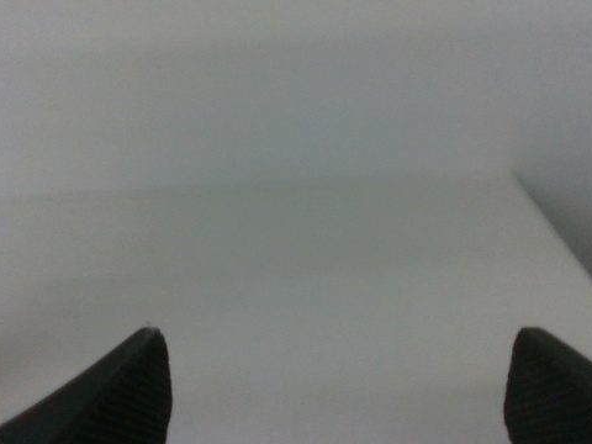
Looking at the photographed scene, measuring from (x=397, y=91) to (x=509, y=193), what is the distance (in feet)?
0.525

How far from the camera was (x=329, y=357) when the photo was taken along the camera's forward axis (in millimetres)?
387

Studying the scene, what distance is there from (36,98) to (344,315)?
1.362 ft

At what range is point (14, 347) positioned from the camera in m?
0.413

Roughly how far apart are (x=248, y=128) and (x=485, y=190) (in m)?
0.265

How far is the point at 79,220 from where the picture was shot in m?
0.568

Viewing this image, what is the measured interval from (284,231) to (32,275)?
22.5 cm

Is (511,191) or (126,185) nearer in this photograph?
(511,191)

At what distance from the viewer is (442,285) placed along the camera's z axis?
45.3cm

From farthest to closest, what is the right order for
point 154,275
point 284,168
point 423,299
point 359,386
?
point 284,168 → point 154,275 → point 423,299 → point 359,386

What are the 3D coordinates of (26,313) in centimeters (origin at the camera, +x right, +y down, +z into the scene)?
(-21.2, 7.2, 44.7)

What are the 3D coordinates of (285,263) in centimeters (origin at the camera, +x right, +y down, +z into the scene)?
(-0.9, 3.6, 48.8)

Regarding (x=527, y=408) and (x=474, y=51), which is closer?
(x=527, y=408)

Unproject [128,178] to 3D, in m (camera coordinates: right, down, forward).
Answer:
(-0.193, -0.051, 0.651)

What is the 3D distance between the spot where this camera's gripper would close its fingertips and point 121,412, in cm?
4.6

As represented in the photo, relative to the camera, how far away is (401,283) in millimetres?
456

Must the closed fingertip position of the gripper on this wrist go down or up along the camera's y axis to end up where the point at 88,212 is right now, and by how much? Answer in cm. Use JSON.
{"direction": "up", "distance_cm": 4.1}

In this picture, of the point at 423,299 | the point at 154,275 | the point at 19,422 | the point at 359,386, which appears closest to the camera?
the point at 19,422

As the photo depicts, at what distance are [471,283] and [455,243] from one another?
0.199 ft

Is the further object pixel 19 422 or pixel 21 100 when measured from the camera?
pixel 21 100

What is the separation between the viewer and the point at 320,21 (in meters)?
0.562

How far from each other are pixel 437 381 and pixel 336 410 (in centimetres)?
7.0

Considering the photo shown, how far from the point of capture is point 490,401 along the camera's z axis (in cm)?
34.7

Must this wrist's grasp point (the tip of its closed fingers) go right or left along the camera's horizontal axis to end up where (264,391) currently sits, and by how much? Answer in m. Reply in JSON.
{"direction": "left", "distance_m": 0.030}

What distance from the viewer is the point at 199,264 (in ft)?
1.618

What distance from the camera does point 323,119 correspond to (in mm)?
613

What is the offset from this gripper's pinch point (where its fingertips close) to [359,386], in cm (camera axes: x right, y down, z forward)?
(3.2, 7.6, 24.4)
